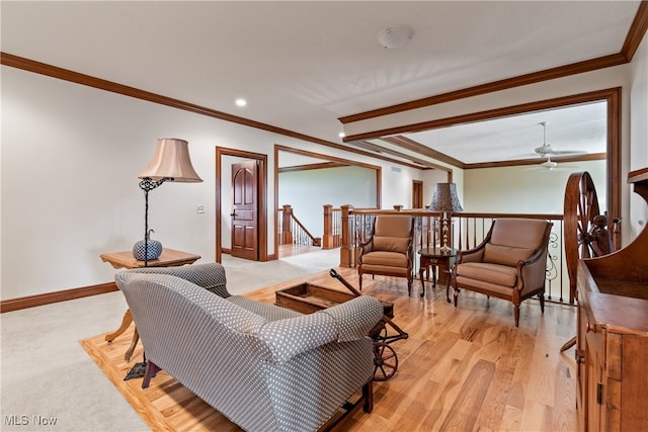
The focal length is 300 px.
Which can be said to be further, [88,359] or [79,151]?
[79,151]

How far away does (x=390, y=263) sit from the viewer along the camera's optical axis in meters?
3.71

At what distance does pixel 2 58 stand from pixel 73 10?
136 centimetres

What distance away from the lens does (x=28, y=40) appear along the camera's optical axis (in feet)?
8.68

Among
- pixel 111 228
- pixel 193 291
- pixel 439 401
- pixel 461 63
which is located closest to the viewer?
pixel 193 291

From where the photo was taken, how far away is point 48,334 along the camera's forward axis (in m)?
2.51

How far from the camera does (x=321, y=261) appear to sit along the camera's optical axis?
5770mm

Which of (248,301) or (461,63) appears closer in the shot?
(248,301)

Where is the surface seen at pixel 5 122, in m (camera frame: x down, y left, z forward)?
(-0.90, 3.08, 2.91)

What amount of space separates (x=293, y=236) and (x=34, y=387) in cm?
663

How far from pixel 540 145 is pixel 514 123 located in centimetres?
230

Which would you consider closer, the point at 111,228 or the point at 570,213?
the point at 570,213

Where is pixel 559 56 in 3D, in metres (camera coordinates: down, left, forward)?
(-1.53, -2.24, 2.87)

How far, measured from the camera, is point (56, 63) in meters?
3.05

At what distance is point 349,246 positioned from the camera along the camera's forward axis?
510 centimetres

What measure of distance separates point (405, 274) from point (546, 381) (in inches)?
70.9

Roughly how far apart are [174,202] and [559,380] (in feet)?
14.4

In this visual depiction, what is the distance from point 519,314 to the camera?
116 inches

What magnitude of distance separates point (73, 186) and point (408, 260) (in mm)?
3885

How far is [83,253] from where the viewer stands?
3.39 metres

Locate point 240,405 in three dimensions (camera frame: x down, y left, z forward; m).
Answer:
(0.78, 0.34, 1.23)

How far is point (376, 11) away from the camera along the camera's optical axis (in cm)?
220

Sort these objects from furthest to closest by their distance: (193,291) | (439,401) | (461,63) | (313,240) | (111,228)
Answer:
(313,240) > (111,228) > (461,63) > (439,401) > (193,291)
